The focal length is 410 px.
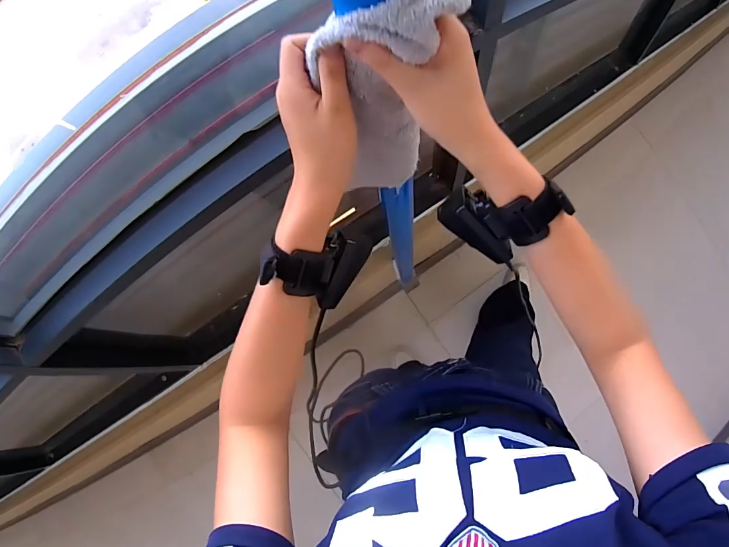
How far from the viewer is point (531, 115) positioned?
1.017 m

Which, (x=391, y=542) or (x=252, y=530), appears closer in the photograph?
(x=391, y=542)

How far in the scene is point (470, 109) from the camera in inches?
9.07

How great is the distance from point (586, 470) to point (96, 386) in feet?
3.975

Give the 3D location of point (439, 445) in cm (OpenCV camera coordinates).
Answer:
(6.1, 14.4, 31.7)

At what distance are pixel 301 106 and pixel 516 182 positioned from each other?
0.510 ft

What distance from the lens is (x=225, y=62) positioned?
447mm

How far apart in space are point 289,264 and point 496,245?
165mm

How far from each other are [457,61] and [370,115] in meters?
0.090

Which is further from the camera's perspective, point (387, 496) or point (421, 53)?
point (387, 496)

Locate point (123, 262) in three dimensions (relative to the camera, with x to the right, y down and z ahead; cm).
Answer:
(-30.8, -0.9, 45.9)

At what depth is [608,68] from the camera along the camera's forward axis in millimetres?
1013

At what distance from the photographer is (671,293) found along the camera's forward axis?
1.440 meters

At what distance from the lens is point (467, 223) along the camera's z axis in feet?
1.034

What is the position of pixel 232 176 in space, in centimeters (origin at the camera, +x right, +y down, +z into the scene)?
(-15.7, -11.2, 45.8)

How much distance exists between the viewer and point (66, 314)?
458 millimetres

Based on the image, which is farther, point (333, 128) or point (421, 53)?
point (333, 128)

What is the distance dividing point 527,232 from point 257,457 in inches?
10.31

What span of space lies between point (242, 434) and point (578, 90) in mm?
1234

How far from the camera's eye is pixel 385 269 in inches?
45.83

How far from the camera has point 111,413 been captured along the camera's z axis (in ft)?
3.367
